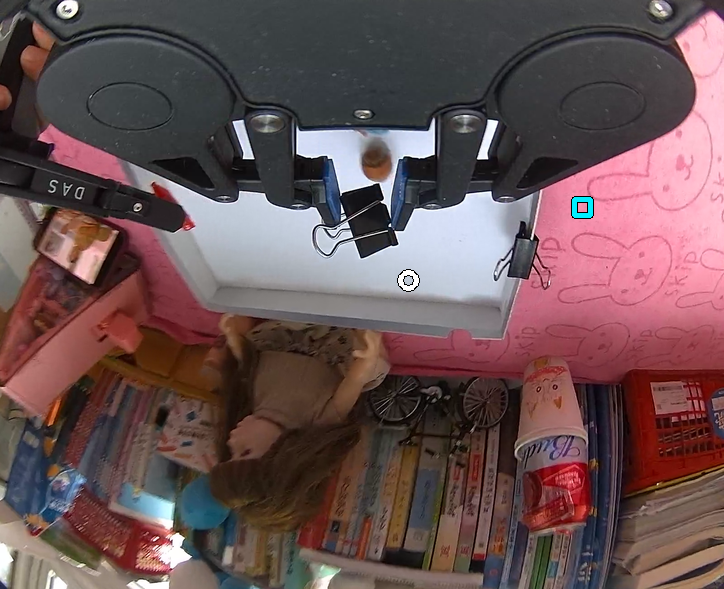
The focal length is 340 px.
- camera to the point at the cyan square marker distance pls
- Approximately 0.190 metres.
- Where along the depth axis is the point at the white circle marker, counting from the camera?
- Approximately 0.282 metres.
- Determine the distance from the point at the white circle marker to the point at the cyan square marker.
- Approximately 0.153 metres.
